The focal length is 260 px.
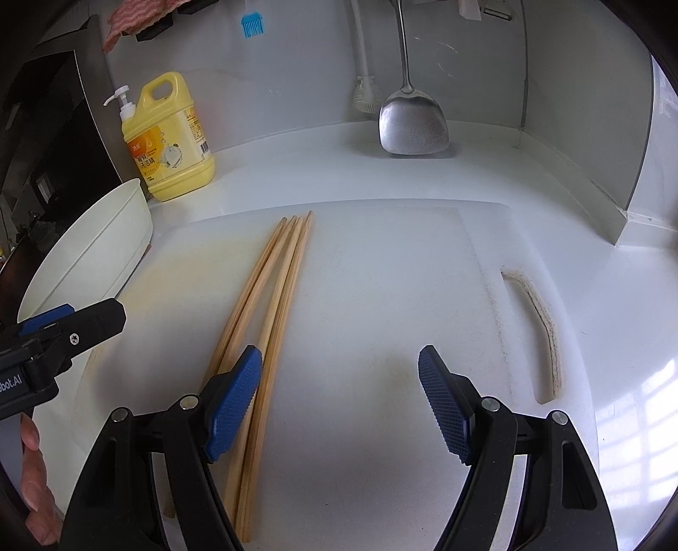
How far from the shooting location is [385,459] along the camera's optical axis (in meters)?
0.097

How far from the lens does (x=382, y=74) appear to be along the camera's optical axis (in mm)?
286

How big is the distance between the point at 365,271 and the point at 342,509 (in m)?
0.139

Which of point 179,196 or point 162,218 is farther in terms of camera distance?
point 179,196

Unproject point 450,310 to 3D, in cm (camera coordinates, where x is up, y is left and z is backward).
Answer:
(-1.2, -6.4, -14.2)

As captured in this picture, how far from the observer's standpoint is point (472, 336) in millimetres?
129

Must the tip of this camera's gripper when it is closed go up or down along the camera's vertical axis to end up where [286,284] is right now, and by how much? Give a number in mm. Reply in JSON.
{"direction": "up", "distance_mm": 40}

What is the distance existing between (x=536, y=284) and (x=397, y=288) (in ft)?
0.335

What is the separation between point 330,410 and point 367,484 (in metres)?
0.041

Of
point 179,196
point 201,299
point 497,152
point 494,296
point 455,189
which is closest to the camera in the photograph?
point 494,296

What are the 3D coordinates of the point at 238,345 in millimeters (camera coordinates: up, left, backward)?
(-33, 61, -146)

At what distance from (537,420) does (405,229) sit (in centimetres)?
16.1

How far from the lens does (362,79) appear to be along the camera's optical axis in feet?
0.952

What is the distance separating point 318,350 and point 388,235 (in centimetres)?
10.3

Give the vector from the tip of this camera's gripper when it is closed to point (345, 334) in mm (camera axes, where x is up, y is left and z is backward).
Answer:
(12, -1, -13)

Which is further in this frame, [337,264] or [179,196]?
[179,196]

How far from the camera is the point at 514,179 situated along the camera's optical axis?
0.259 metres

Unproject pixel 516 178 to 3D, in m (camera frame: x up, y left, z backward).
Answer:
(0.144, -0.227, -0.259)

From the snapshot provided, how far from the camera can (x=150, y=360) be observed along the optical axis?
147 mm

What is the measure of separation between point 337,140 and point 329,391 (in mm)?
383

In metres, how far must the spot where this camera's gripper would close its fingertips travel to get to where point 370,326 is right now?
0.026

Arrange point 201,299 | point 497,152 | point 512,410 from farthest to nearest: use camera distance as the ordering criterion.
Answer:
1. point 497,152
2. point 201,299
3. point 512,410

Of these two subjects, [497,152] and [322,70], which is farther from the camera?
[497,152]

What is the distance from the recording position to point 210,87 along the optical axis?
0.296 meters

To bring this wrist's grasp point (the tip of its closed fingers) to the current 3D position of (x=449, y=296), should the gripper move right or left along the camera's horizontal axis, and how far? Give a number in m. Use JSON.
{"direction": "right", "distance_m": 0.065}

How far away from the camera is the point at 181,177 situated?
13.49 inches

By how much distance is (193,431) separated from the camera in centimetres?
6.1
